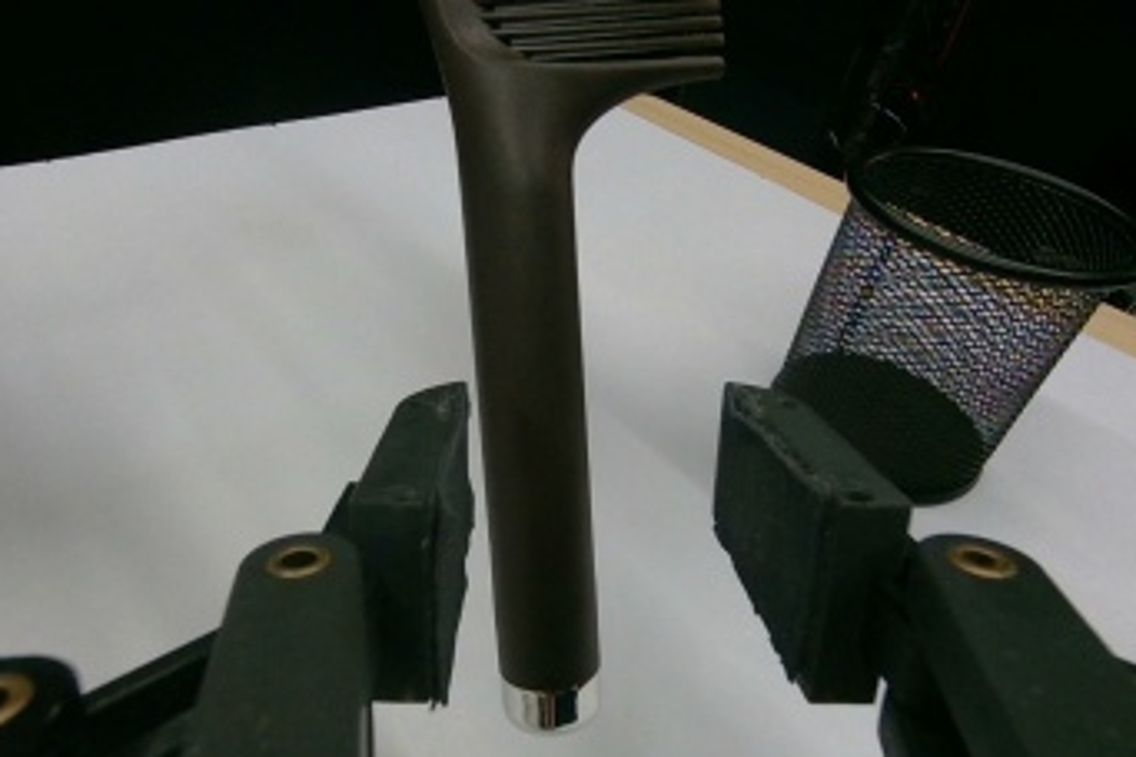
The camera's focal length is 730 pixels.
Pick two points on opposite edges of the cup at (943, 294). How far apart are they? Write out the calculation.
Real size ≈ 7.8 cm
Edge pixels: (848, 216), (1043, 376)
Apparent size = √((1043 - 848)² + (376 - 216)²) = 252 px
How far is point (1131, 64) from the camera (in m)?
1.357
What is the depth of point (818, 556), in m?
0.072
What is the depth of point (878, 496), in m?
0.071
